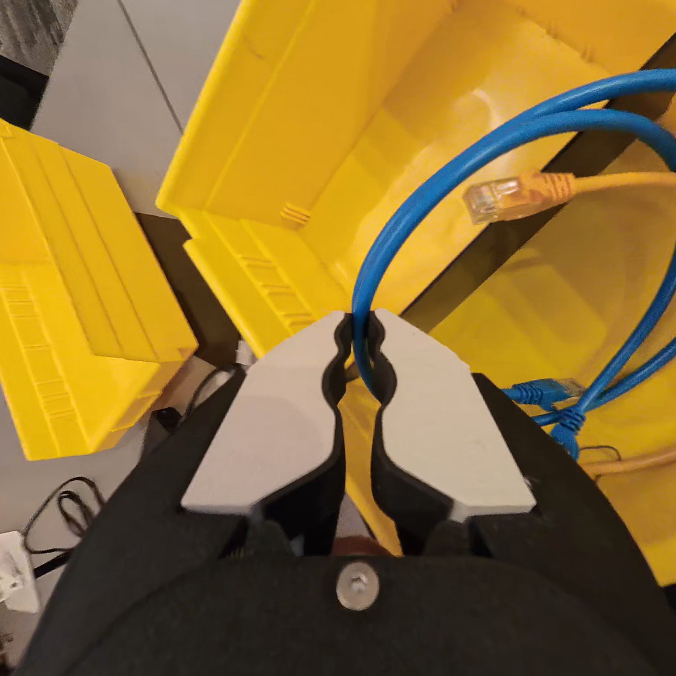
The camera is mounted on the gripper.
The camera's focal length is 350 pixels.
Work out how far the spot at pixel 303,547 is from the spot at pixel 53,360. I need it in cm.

around 41.8 centimeters

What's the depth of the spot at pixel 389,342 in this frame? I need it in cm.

around 10.5 centimeters

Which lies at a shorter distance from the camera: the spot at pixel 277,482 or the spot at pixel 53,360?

the spot at pixel 277,482

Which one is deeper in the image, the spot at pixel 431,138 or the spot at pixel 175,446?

the spot at pixel 431,138

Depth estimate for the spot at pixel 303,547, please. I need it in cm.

around 23.2 centimeters

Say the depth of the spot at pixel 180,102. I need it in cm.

around 35.7 centimeters

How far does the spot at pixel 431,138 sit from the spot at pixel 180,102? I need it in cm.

around 27.4 centimeters

